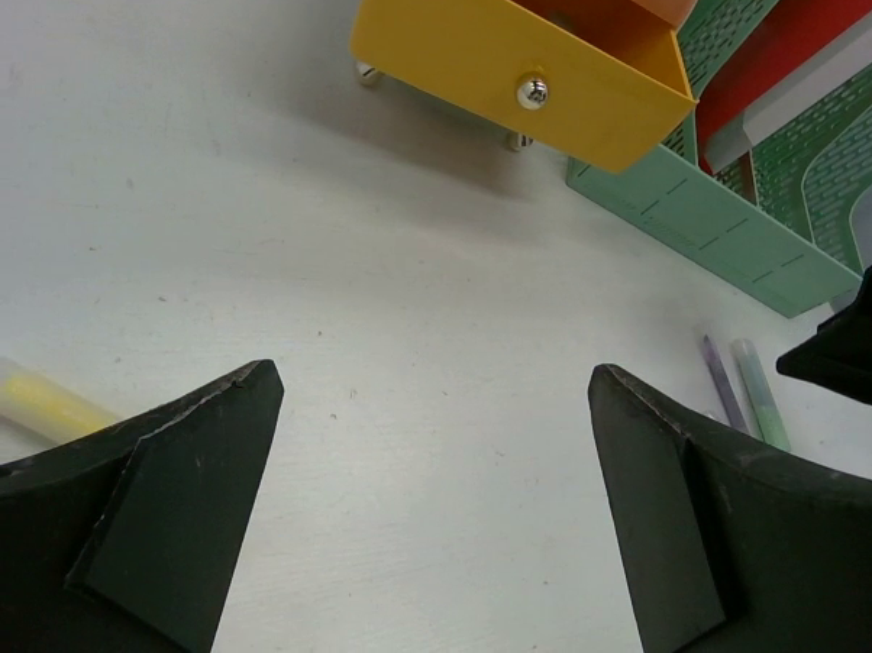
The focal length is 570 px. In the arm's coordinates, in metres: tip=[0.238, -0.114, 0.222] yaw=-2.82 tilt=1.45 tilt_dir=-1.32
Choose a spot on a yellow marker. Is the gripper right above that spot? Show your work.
Yellow marker: at (36, 403)
Spot straight below the gripper: (257, 517)
Gap right in the picture ≈ -0.115 m
Gap up in the picture ≈ 0.038 m
Picture right, in the arm's axes = (cos(yaw), sin(yaw)) = (cos(-2.82), sin(-2.82)) = (-0.949, -0.316)
Picture up, in the arm's axes = (-sin(yaw), cos(yaw)) = (0.316, -0.949)
Move = gap right × picture right + gap up × picture up = -0.115 × (-0.949, -0.316) + 0.038 × (0.316, -0.949) = (0.121, 0.000) m
New position = tip + move = (0.238, -0.114) + (0.121, 0.000) = (0.359, -0.114) m
Distance to move = √(0.121² + 0.000²) = 0.121 m
Lined up (within 0.02 m)? 0.121 ≥ 0.02, so no
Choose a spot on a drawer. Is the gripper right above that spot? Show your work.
Drawer: at (442, 31)
Spot straight below the gripper: (257, 517)
Gap right in the picture ≈ 0.027 m
Gap up in the picture ≈ 0.250 m
Picture right, in the arm's axes = (cos(yaw), sin(yaw)) = (cos(-2.82), sin(-2.82)) = (-0.949, -0.316)
Picture up, in the arm's axes = (-sin(yaw), cos(yaw)) = (0.316, -0.949)
Move = gap right × picture right + gap up × picture up = 0.027 × (-0.949, -0.316) + 0.250 × (0.316, -0.949) = (0.053, -0.246) m
New position = tip + move = (0.238, -0.114) + (0.053, -0.246) = (0.291, -0.360) m
Distance to move = √(0.053² + (-0.246)²) = 0.252 m
Lined up (within 0.02 m)? 0.252 ≥ 0.02, so no
